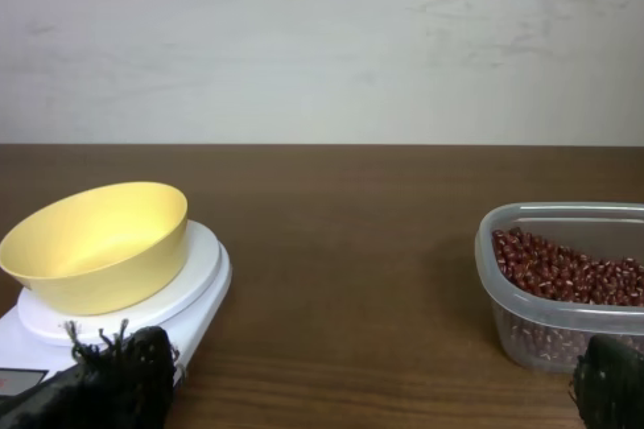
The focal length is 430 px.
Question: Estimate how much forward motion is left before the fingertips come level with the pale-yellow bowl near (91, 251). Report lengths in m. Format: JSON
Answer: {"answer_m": 0.219}

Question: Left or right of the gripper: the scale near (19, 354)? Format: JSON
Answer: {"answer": "left"}

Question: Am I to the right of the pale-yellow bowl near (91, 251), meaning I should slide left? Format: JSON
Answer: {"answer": true}

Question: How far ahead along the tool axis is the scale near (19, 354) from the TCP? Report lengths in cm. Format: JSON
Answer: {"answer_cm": 14.0}

